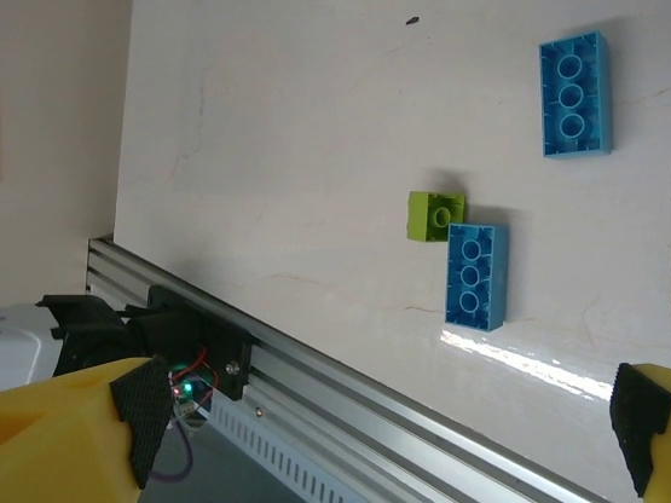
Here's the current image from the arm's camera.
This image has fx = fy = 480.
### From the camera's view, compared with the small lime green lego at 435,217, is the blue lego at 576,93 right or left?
right

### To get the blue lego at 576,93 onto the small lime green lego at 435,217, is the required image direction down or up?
down

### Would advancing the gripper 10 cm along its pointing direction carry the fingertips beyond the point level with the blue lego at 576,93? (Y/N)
N

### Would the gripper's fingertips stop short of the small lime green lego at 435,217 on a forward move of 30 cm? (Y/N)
N

